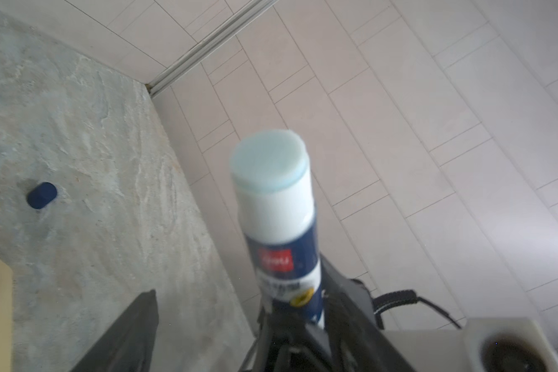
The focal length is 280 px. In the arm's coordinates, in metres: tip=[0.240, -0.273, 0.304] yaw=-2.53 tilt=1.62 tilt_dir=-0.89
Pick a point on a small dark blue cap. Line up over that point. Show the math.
Small dark blue cap: at (41, 196)
Going straight down, the gripper lands at: (239, 307)
Gap right in the image ≈ -0.062 m
Gap up in the image ≈ 0.245 m
Image right, in the arm's axes = (cos(yaw), sin(yaw)) = (cos(-2.53), sin(-2.53)) = (-0.819, -0.574)
Image up, in the arm's axes = (-sin(yaw), cos(yaw)) = (0.574, -0.819)
Move = gap right × image right + gap up × image up = -0.062 × (-0.819, -0.574) + 0.245 × (0.574, -0.819) = (0.191, -0.165) m
New position = tip + move = (0.240, -0.273) + (0.191, -0.165) = (0.431, -0.438) m
Length of the move = √(0.191² + (-0.165)²) = 0.252 m
Lined up already (within 0.02 m)? 0.252 ≥ 0.02, so no
